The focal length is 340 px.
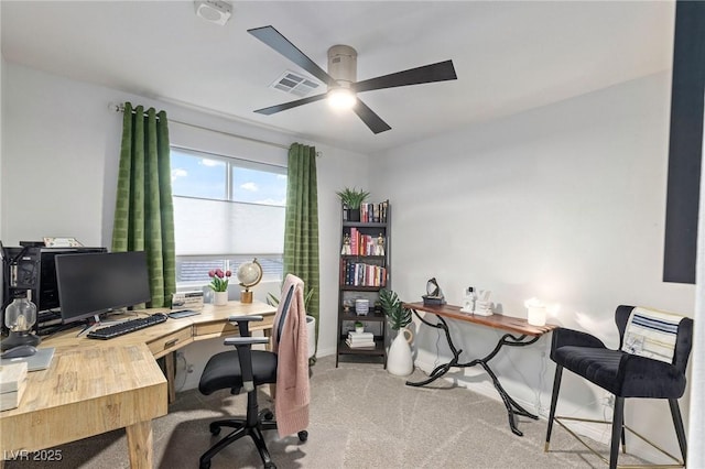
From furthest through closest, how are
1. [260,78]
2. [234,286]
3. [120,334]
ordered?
1. [234,286]
2. [260,78]
3. [120,334]

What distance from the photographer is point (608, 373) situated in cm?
176

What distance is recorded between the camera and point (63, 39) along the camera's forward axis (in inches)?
76.1

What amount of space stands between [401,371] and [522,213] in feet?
6.19

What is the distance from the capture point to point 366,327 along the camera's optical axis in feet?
13.1

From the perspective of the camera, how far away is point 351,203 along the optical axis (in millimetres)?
3842

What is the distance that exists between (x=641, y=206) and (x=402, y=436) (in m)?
2.20

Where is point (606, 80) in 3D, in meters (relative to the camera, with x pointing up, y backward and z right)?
(1.04, -2.27, 1.72)

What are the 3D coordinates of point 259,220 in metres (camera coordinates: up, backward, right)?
(0.14, -3.46, -0.96)

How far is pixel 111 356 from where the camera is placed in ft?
5.32

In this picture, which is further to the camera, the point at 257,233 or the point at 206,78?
the point at 257,233

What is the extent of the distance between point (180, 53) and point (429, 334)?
3.23 metres

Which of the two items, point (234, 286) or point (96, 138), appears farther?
point (234, 286)

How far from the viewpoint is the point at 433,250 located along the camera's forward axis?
3516 millimetres

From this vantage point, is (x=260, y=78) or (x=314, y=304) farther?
(x=314, y=304)

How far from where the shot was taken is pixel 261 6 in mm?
1630

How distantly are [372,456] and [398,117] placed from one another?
2.62m

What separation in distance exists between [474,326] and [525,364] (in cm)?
52

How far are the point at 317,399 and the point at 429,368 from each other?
129cm

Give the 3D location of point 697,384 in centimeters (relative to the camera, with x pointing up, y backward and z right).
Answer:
(-17, -37, 38)

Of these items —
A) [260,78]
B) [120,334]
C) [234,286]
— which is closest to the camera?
[120,334]

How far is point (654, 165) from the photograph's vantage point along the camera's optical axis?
7.06 feet

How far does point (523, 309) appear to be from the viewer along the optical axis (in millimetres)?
2789
